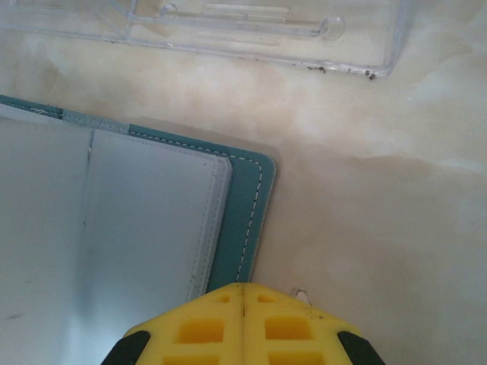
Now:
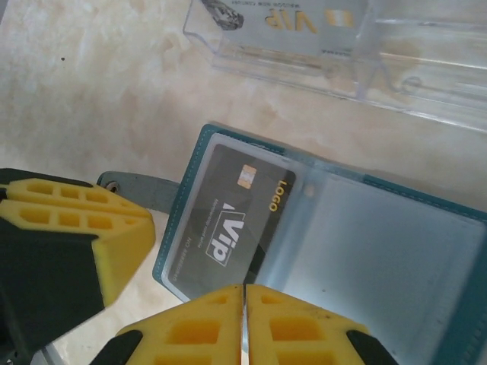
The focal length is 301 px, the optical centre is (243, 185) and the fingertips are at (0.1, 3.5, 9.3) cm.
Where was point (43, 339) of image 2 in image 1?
out of view
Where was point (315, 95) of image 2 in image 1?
[90, 42]
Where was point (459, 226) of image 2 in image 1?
[203, 165]
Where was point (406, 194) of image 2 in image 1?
[166, 139]
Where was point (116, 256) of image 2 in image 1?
out of view
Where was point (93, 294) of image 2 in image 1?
out of view
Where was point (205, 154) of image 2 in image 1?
out of view
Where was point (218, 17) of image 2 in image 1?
out of view
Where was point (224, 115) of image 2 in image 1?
[13, 82]
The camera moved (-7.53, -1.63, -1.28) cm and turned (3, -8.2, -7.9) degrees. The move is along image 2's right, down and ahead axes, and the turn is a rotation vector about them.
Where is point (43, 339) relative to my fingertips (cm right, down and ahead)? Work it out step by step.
In image 1: out of view, so can't triangulate
Depth ≈ 11.7 cm
Right of the camera ≈ -7.9 cm
Down from the camera ≈ 6.1 cm
From the fingertips = (right, down, depth) − fingertips = (-7.9, 6.1, 11.7) − (0.1, 3.5, 9.3) = (-8.0, 2.6, 2.4) cm
Between the fingers? no
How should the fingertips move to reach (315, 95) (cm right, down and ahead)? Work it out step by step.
In image 1: (90, 42)
Lens distortion: small
Corrected for the turn = (90, 42) rotated by (-3, 8.2, 7.9) degrees = (162, 53)
Disparity in x = 162 − 315 = -153 px
Pixels from centre = 162 − 243 = -81 px
Depth = (focal length × move right − pixels from centre × move ahead) ÷ disparity = (301 × (-7.53) − (-81) × (-1.28)) ÷ (-153) = (-2266.53 − 103.68) ÷ (-153) = -2370.21 ÷ (-153) = 15.5 cm
Right of the camera = (x − centre x) × depth ÷ focal length = (315 − 243) × 15.5 ÷ 301 = 3.7 cm
Down from the camera = (y − centre y) × depth ÷ focal length = (95 − 185) × 15.5 ÷ 301 = -4.6 cm
From the fingertips = (right, down, depth) − fingertips = (3.7, -4.6, 15.5) − (0.1, 3.5, 9.3) = (3.6, -8.1, 6.2) cm
Between the fingers? no
